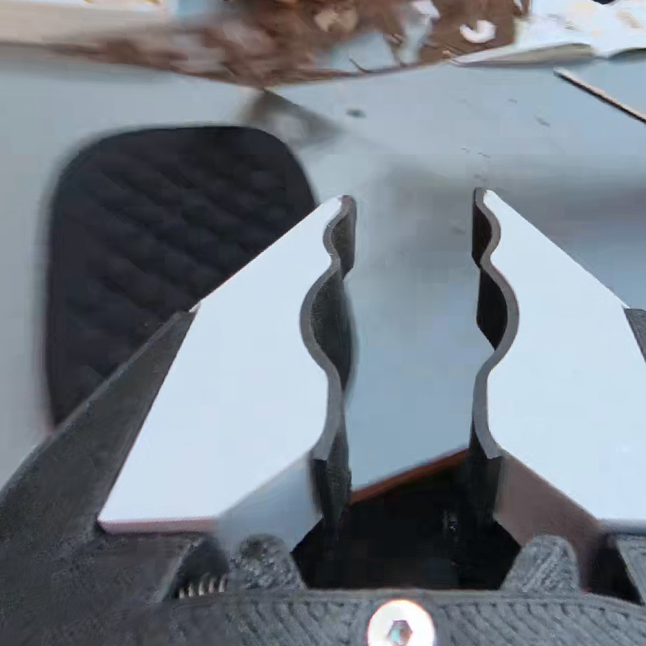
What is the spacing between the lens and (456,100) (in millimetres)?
379

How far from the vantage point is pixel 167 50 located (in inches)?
13.86

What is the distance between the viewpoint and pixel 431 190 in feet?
1.091

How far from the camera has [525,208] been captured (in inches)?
13.27

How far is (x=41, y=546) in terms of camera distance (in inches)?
2.82

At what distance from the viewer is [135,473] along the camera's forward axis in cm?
7.7

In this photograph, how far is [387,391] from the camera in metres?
0.267
